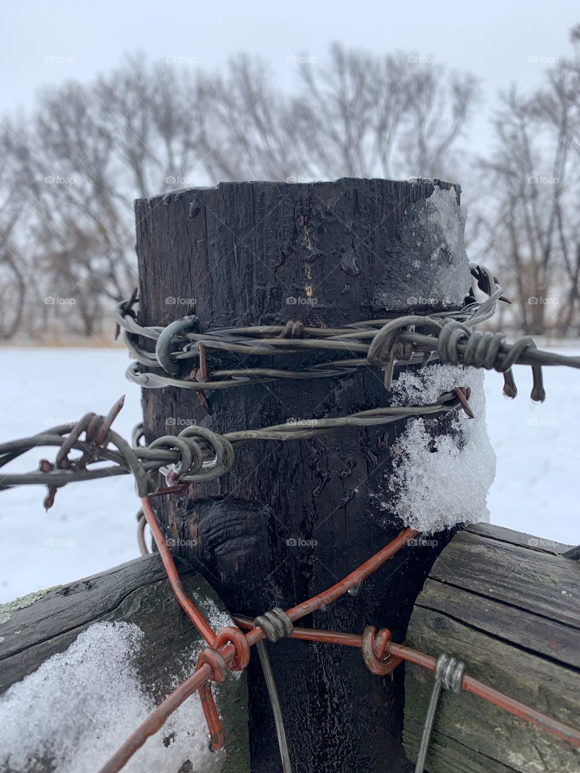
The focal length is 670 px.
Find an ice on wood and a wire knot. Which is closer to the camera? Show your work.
Ice on wood: at (443, 458), depth ≈ 33.6 cm
Wire knot: at (486, 354), depth ≈ 26.2 cm
Comparison: 26.2 < 33.6
Answer: wire knot
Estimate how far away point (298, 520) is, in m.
0.323
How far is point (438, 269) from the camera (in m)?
0.331
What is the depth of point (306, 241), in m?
0.311
